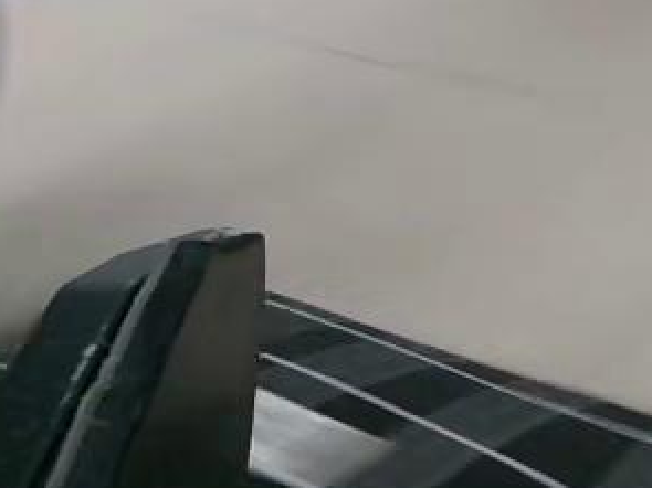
Of pixel <78, 367> and pixel <471, 363>, the more distant from the viewpoint is pixel <471, 363>.
Of pixel <471, 411> and pixel <166, 442>, the camera is closer to pixel <166, 442>.
Looking through the camera, pixel <51, 308> is about 76 mm away.
Along the camera's viewing axis, pixel <648, 464> is 190 mm out.
Pixel <471, 411> lies at a distance from pixel <166, 442> of about 163 mm.
distance from pixel <9, 380> to pixel <471, 363> is roughly 194 mm
